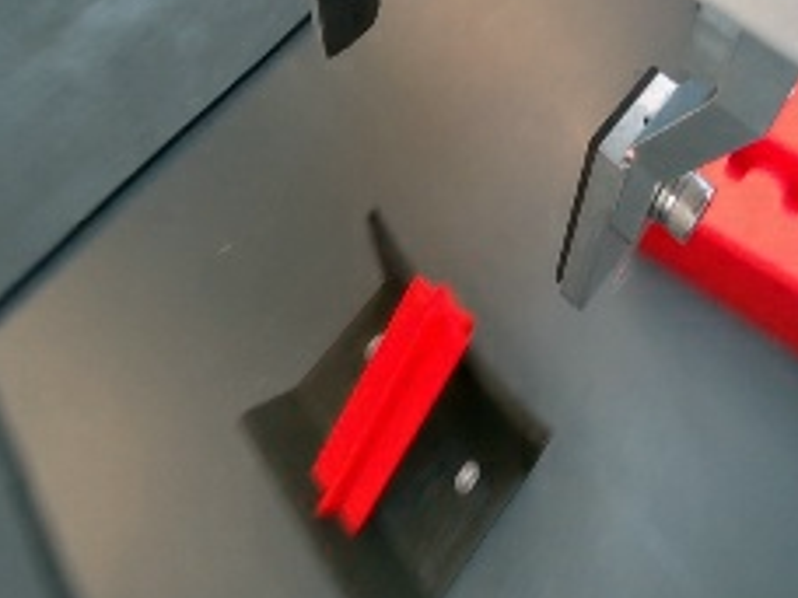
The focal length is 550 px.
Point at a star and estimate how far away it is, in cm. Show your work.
Pixel: (393, 393)
Edge pixels: (355, 386), (421, 424)
Size in the image = sqrt((421 - 355)^2 + (424 - 386)^2) = 76 px
Real size ≈ 3.8 cm
Depth = focal length * real size / size in the image = 550 * 3.8 / 76 = 27.5 cm
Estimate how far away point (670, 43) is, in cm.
39.0
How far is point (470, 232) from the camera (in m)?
0.353
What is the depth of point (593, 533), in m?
0.292
